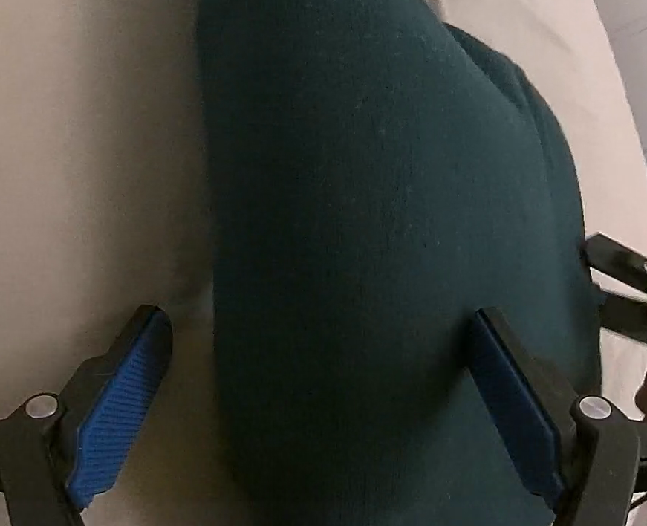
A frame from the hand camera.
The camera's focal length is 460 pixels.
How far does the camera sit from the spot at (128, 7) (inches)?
Depth: 5.2 inches.
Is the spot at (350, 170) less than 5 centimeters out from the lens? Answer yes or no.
No.
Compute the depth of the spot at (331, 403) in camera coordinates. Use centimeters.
10.7 centimeters or so.
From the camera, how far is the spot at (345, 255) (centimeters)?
Its depth is about 10.6 centimeters.
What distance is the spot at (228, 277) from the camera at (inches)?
Roughly 4.5 inches.
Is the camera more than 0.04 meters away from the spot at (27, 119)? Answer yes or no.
Yes.
